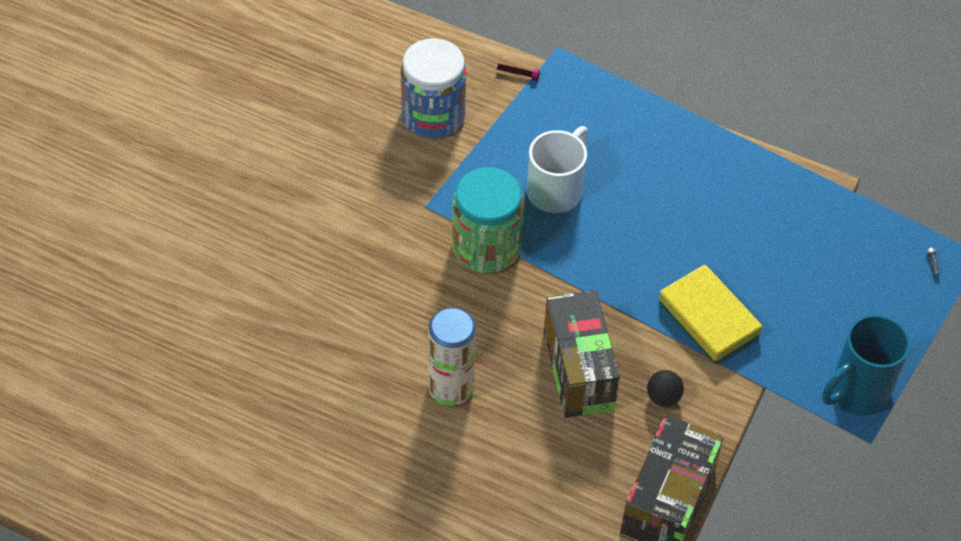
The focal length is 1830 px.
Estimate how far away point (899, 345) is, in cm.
209.2
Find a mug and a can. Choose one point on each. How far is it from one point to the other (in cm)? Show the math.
Mug: pixel (863, 377), depth ~ 206.8 cm
Can: pixel (451, 356), depth ~ 203.3 cm
Difference in the image plane ~ 46.5 cm
Depth difference = 206.8 - 203.3 = 3.5 cm
Straight-line distance = sqrt(difference in the image plane**2 + depth difference**2) = sqrt(46.5**2 + 3.5**2) = 46.6 cm
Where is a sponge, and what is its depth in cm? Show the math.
Position in the image: (709, 314)
Opposite edges: (679, 279), (741, 348)
Span in pixels = sqrt((741 - 679)**2 + (348 - 279)**2) = 93 px
Real span ~ 11.4 cm
Distance = focal length * real span / span in pixels = 1830 * 11.4 / 93 = 224.3 cm
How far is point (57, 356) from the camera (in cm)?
215.3
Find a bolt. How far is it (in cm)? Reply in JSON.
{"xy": [933, 261], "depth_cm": 224.7}
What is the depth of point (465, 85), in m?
2.314
